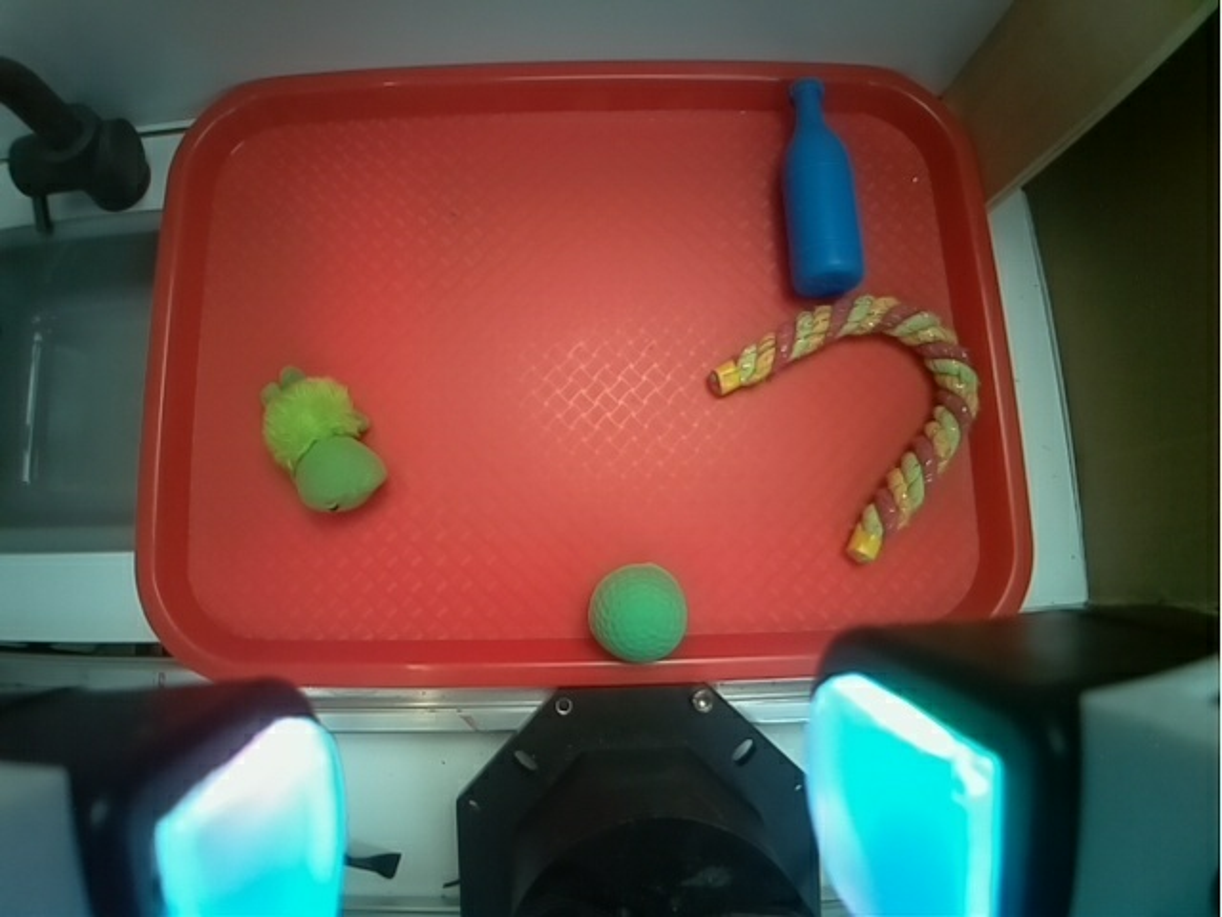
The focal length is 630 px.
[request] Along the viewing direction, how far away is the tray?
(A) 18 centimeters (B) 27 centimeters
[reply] (B) 27 centimeters
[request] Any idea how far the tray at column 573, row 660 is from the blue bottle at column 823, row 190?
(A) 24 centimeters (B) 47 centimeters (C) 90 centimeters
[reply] (A) 24 centimeters
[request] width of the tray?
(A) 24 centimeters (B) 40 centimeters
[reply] (B) 40 centimeters
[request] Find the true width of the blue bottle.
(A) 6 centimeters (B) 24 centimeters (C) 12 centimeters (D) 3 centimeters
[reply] (D) 3 centimeters
